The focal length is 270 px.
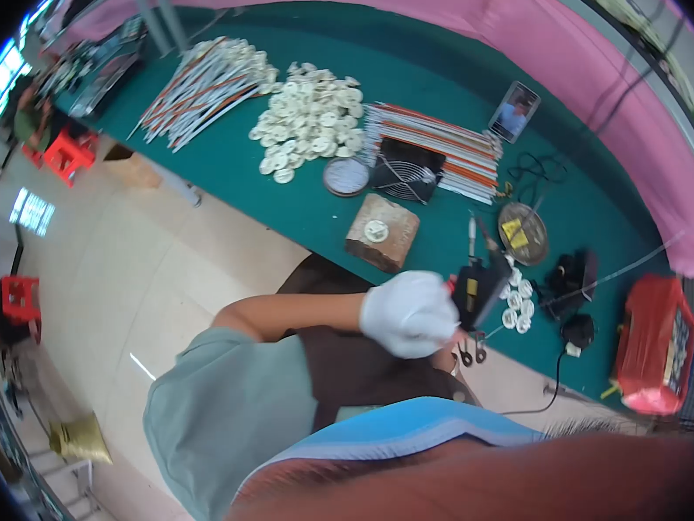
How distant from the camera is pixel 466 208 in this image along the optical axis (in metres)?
0.520

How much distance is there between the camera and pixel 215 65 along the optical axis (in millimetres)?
543

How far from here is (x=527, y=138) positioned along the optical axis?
1.826 ft

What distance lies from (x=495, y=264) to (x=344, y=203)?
32.0 cm

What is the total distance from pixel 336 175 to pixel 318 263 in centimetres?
21.0

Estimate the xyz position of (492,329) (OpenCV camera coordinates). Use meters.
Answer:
(0.286, 0.135, 0.462)

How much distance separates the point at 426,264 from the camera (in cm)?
51.7

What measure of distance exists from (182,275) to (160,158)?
771mm

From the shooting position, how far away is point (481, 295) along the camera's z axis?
0.291m

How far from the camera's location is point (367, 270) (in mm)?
485

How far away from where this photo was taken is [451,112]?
703mm

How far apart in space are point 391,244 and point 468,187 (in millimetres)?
240

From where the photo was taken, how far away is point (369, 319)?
11.71 inches

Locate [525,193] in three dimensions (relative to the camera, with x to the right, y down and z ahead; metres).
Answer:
(0.426, -0.163, 0.532)

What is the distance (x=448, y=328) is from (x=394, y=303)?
61mm

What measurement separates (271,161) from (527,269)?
1.946 feet

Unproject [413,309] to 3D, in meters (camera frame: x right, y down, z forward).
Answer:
(0.065, 0.048, 0.255)

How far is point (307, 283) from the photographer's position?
55.3cm
